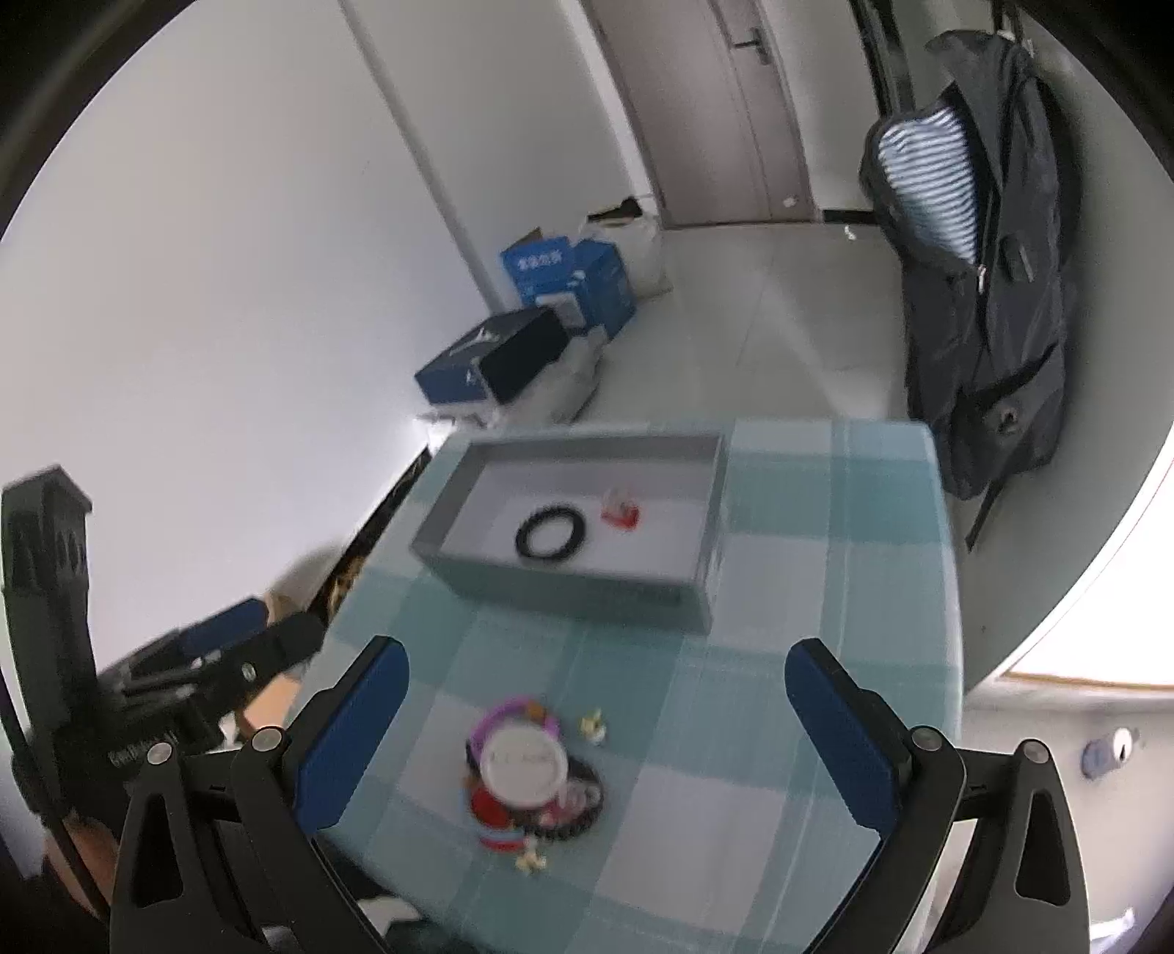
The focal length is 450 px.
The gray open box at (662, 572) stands 6 cm high.
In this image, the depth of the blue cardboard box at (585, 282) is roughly 125 cm.
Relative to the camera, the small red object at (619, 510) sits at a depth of 30 cm.
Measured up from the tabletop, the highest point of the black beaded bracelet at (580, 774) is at 2 cm.
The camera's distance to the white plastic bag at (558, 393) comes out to 109 cm.
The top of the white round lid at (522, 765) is 4 cm above the tabletop.
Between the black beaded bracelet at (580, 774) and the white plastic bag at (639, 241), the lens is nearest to the black beaded bracelet.
